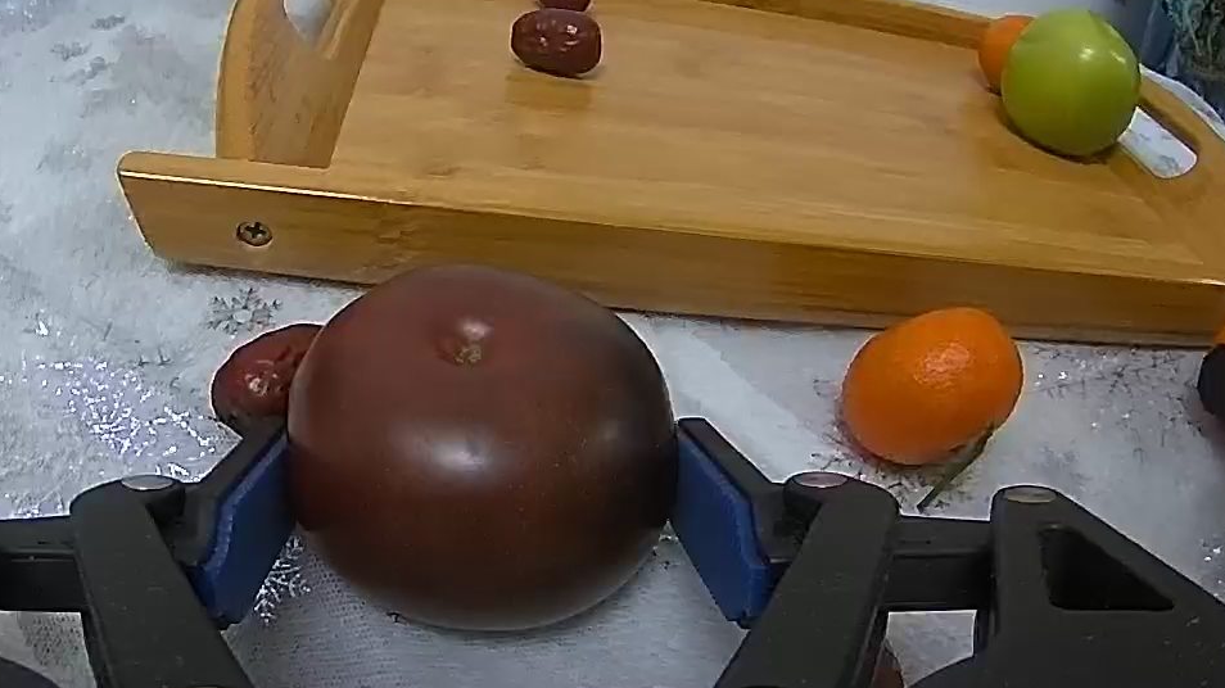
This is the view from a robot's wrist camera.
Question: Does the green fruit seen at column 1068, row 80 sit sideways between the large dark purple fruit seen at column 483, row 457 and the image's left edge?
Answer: no

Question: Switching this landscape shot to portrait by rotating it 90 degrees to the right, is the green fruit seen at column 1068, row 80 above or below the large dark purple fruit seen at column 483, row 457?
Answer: below

